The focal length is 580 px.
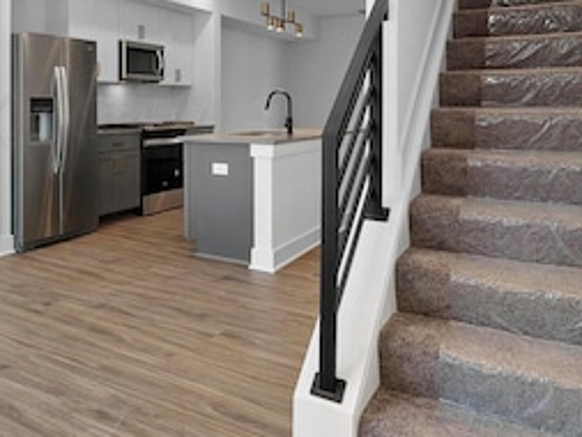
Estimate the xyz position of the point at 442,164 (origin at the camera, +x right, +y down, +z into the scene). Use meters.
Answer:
(0.60, -0.26, 2.73)

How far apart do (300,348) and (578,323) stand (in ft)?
3.97

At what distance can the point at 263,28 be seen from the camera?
8497mm

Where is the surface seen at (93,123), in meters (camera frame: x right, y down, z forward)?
(-1.83, -0.87, 5.02)

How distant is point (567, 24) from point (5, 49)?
12.0ft

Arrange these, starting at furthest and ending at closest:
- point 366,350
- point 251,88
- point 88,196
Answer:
point 251,88, point 88,196, point 366,350

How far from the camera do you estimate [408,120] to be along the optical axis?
8.90ft

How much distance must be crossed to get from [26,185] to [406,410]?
3.45 m

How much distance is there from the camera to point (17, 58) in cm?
417

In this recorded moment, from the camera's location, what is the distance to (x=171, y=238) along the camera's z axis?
511cm

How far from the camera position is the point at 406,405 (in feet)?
6.86

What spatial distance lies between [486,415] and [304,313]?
1.47 m

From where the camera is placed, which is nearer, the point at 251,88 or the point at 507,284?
the point at 507,284

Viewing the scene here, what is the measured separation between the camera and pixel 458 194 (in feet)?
9.00

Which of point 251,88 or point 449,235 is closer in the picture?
point 449,235

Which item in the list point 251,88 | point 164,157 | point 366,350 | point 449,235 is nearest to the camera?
point 366,350

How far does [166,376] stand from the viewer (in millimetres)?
2597

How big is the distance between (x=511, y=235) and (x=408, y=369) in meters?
0.68

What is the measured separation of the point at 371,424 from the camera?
1986 mm

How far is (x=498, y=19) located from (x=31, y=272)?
3311mm

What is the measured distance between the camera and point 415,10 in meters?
2.79

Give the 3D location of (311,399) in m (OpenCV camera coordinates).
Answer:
(0.03, 0.53, 1.96)

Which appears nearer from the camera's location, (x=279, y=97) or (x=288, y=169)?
(x=288, y=169)
